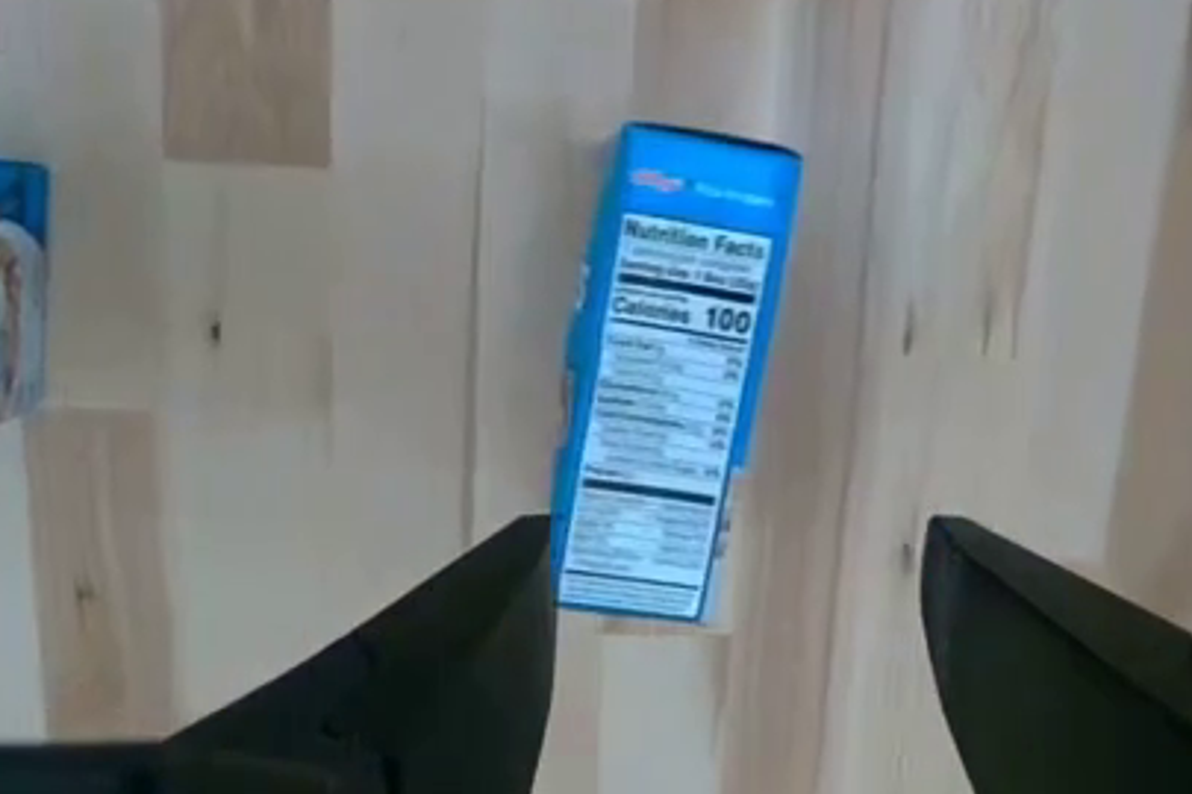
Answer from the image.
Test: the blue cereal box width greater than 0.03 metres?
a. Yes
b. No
a
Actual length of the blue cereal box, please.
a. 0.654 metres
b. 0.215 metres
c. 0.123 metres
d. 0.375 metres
c
